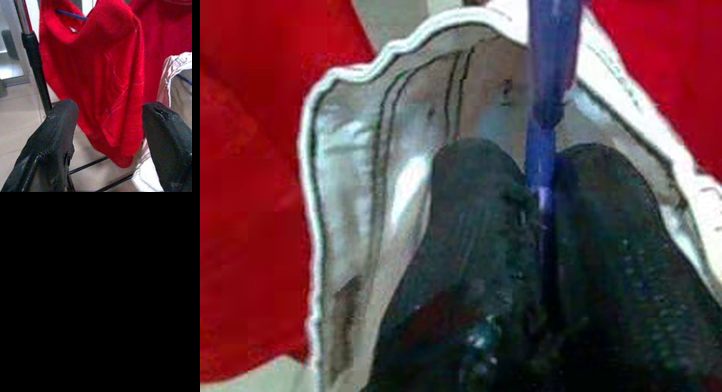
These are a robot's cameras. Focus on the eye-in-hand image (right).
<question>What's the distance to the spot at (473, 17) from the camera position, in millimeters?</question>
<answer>115mm from the camera.</answer>
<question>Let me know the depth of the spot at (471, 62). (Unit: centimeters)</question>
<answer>Estimated at 12.4cm.</answer>
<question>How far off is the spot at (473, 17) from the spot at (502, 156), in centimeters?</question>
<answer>Roughly 3.7cm.</answer>
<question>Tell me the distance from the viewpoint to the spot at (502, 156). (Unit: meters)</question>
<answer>The spot at (502, 156) sits about 0.089m away.</answer>
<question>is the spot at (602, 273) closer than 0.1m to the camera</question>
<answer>yes</answer>
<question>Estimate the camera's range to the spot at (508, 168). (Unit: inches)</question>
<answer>The camera is 3.4in from the spot at (508, 168).</answer>
